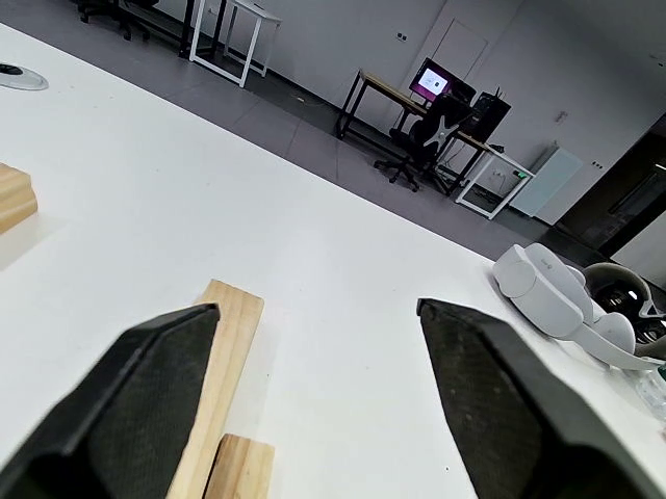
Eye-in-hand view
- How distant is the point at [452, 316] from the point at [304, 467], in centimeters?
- About 12.6 centimeters.
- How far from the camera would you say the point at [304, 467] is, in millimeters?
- About 161 millimeters.
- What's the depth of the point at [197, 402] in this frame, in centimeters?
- About 8.5 centimeters.
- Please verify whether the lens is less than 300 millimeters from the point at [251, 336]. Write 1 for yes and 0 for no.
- 1
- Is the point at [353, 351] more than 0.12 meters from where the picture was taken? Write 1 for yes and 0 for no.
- 1
